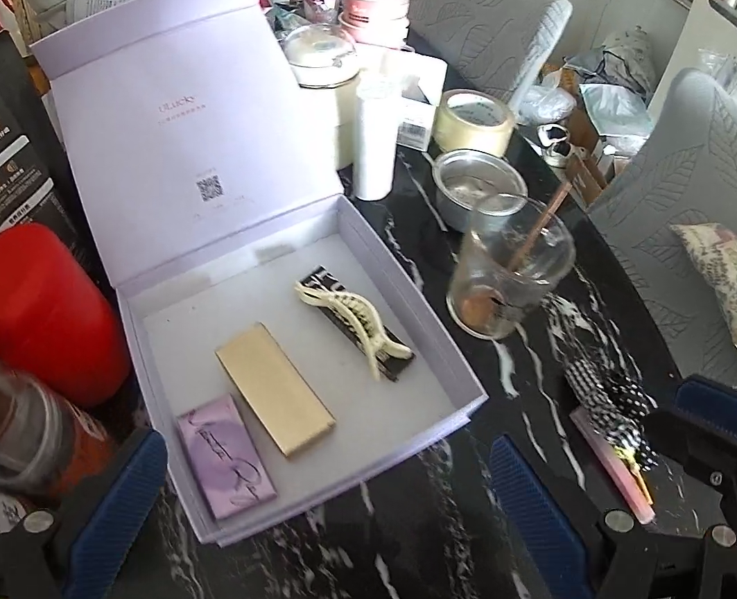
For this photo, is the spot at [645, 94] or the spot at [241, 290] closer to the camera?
The spot at [241, 290]
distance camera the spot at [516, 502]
About 94 millimeters
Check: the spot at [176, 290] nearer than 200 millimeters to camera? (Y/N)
N
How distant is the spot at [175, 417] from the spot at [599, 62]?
About 2151 millimeters
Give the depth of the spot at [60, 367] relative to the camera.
About 249 millimeters
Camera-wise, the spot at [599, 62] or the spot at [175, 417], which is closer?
The spot at [175, 417]
